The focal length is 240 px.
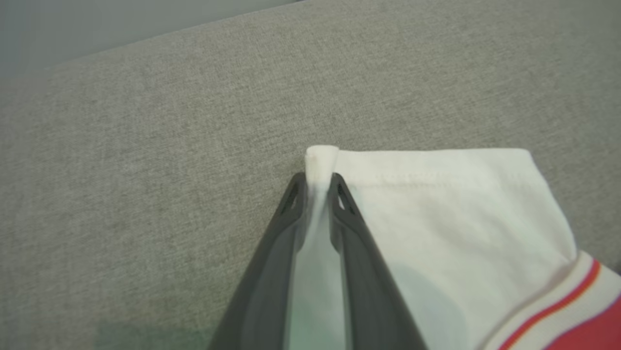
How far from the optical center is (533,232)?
0.332 feet

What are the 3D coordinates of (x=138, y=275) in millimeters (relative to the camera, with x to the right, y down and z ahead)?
(-67, 42, 90)

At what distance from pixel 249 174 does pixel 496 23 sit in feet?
0.590

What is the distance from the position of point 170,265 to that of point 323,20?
0.495 feet

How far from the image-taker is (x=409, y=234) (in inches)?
3.91

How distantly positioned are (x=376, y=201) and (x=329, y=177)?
0.076 ft

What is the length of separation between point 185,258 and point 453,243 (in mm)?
110

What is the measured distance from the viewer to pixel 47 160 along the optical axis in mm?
104

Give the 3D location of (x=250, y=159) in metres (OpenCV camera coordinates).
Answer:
(-0.027, -0.003, 0.106)

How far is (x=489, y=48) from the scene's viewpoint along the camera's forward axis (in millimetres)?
136

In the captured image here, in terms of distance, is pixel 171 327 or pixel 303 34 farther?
pixel 303 34

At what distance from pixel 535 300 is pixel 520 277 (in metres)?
0.010

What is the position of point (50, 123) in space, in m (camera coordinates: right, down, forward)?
(-0.131, -0.022, 0.112)

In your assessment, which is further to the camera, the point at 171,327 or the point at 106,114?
the point at 106,114

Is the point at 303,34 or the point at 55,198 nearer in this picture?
the point at 55,198

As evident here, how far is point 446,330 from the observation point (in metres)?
0.087

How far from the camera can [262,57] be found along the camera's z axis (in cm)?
12.8

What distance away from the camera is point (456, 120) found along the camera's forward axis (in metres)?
0.117

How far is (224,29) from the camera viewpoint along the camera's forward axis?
0.138m

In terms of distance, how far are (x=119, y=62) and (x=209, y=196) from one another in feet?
0.328

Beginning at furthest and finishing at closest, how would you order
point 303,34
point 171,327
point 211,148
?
point 303,34
point 211,148
point 171,327

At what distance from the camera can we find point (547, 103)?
123 millimetres

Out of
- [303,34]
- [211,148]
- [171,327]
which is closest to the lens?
[171,327]
